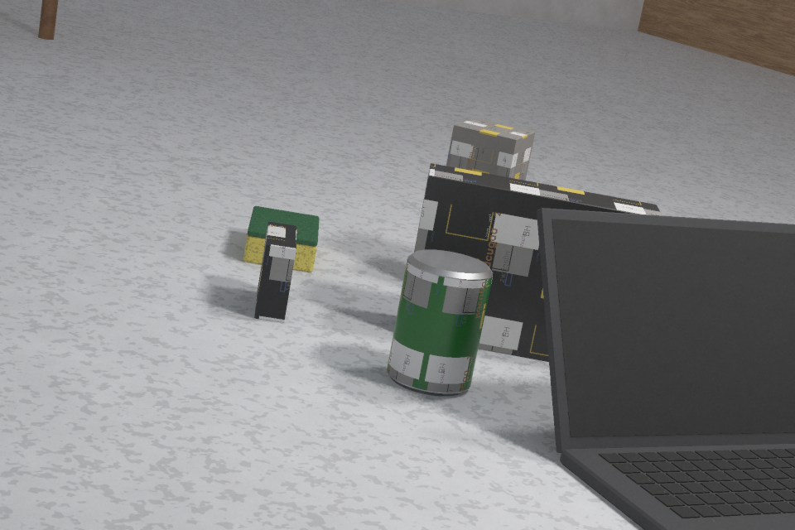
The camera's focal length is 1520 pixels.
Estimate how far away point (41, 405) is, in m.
1.12
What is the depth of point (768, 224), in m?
1.33
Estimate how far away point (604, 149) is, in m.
2.68
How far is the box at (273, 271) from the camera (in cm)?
141.9
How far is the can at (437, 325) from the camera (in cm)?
130.9
